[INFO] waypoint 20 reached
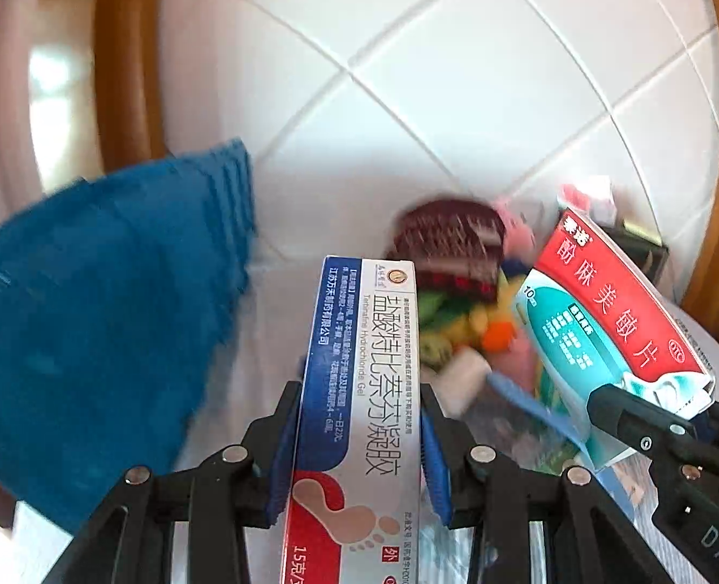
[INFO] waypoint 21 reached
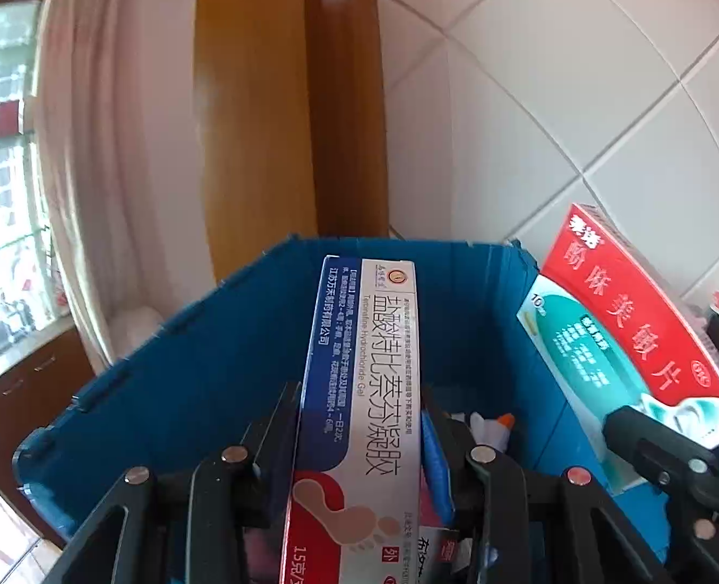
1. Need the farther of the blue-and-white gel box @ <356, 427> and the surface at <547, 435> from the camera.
surface at <547, 435>
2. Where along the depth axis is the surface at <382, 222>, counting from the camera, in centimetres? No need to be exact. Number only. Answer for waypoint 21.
64
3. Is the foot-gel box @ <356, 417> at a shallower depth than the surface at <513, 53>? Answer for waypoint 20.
Yes.
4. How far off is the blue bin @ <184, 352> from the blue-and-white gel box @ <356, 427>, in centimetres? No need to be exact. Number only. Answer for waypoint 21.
26
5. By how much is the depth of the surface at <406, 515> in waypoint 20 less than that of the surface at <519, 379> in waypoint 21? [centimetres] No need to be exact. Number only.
30
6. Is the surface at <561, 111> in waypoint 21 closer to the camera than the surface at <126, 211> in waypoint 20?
No.
